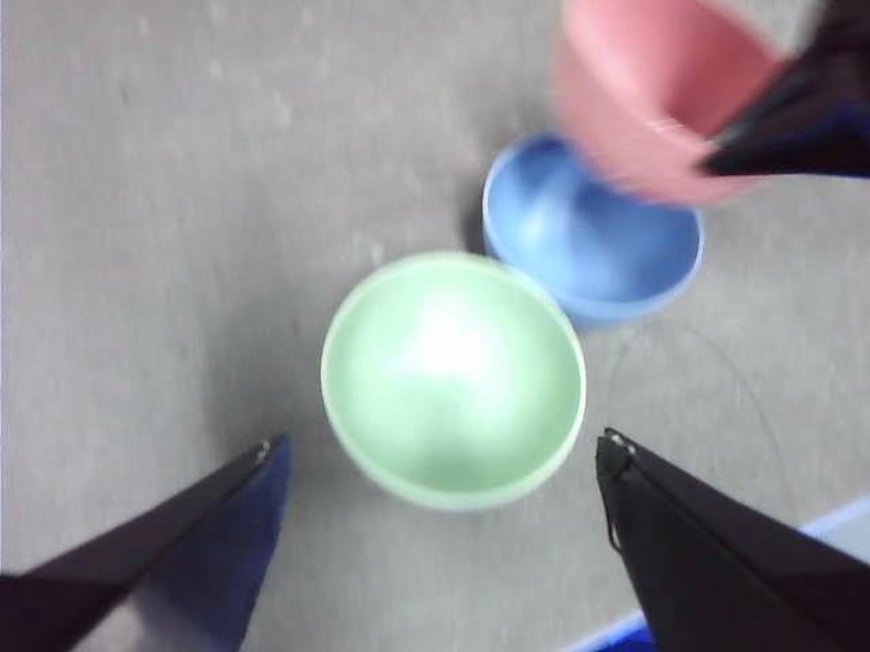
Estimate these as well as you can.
Q1. How far is the blue bowl seen at (612,254) displaced sideways from the gripper fingers?
A1. right by 12.5 cm

Q2. Sideways, where's the green bowl seen at (454,374) compared to the fingertips?
A2. right by 0.6 cm

Q3. Teleop check — nudging the hand 46 cm forward, would it still be short of the blue bowl seen at (612,254)?
A3. no

